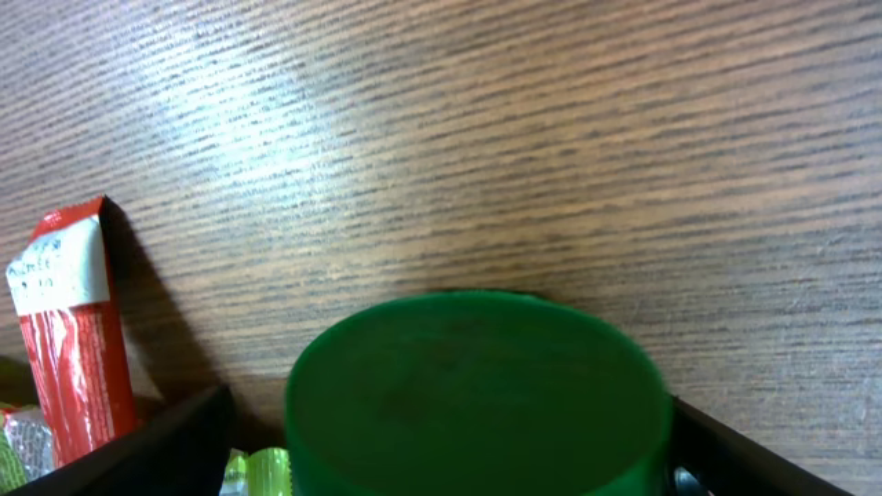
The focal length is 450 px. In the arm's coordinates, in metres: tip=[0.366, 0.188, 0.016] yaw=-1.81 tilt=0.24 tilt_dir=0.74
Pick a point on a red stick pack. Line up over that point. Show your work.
Red stick pack: at (57, 274)
Where the gripper would land: (456, 348)
Offset right in the picture ≈ -0.110 m
Offset up in the picture ≈ 0.017 m
Picture right, in the arm's axes = (cos(yaw), sin(yaw)) = (cos(-1.81), sin(-1.81)) = (-0.237, -0.972)
Picture up, in the arm's axes = (-sin(yaw), cos(yaw)) = (0.972, -0.237)
Move = offset right × picture right + offset up × picture up = -0.110 × (-0.237, -0.972) + 0.017 × (0.972, -0.237) = (0.043, 0.103) m
New position = tip + move = (0.366, 0.188) + (0.043, 0.103) = (0.409, 0.291) m
Distance to move = √(0.043² + 0.103²) = 0.112 m
Lined up before moving (within 0.02 m)? 0.112 ≥ 0.02, so no
